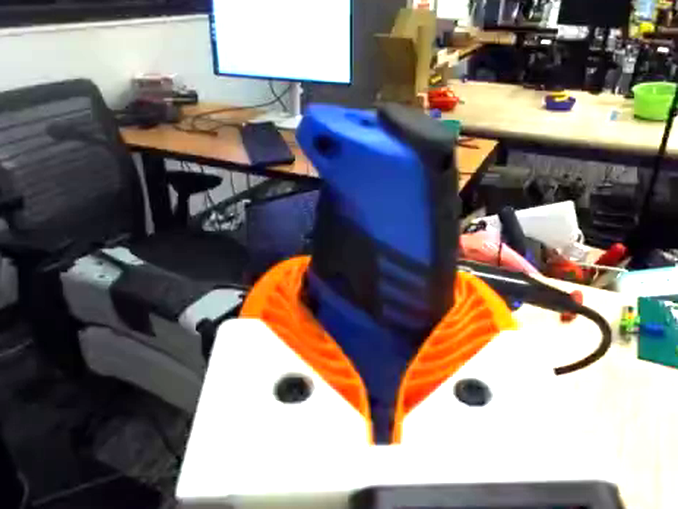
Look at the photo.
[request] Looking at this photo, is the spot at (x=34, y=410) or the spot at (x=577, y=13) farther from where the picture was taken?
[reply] The spot at (x=577, y=13).
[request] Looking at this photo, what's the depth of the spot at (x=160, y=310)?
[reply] About 1.5 ft.
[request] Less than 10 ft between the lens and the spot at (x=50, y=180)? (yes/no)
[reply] Yes.
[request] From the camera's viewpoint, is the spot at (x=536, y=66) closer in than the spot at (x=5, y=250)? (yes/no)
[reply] No.
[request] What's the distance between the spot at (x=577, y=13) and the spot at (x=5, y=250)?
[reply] About 16.1 ft.
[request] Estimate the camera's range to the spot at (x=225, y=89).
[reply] About 9.8 ft.
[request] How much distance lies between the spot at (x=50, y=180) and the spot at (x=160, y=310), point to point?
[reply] About 4.7 ft.
